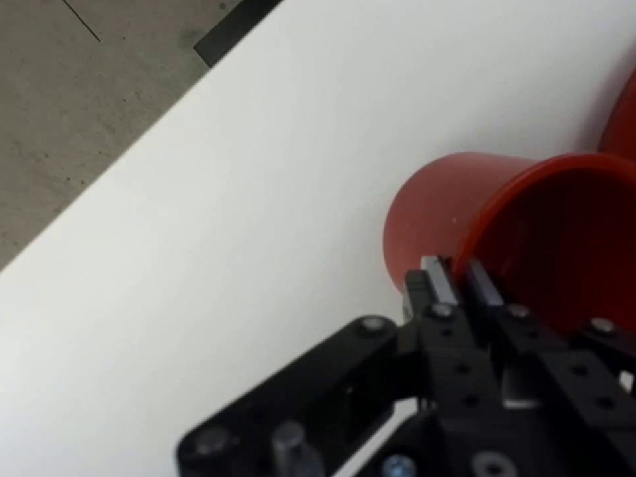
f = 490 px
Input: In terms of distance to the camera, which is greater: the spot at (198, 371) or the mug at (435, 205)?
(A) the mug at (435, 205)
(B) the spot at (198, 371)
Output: (B)
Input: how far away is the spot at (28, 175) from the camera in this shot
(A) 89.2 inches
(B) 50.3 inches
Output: (B)
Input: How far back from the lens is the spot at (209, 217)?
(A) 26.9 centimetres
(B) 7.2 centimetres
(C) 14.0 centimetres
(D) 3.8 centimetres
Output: (A)
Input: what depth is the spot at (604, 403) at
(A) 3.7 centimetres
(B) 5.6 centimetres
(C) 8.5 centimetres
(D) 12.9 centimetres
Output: (C)
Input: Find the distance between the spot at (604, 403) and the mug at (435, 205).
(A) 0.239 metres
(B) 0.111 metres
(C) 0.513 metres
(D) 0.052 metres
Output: (B)
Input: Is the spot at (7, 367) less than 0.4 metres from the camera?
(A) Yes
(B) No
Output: (A)
